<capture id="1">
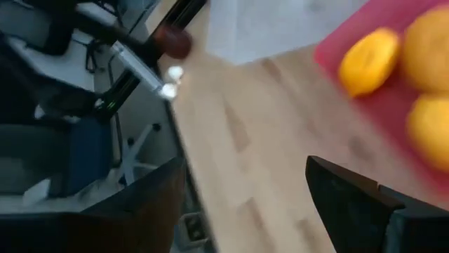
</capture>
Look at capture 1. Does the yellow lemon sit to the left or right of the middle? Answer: Right.
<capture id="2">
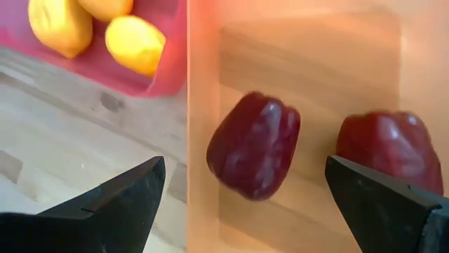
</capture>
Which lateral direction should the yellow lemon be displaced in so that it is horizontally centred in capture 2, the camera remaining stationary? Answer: Right.
